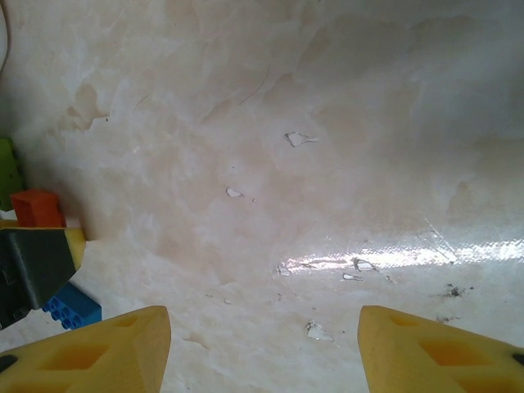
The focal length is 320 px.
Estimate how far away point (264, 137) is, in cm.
16.6
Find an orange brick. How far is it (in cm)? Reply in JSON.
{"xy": [37, 209], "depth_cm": 27.3}
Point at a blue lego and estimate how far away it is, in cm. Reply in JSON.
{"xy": [70, 306], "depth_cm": 30.3}
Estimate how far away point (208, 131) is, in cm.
18.1
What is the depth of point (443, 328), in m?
0.075
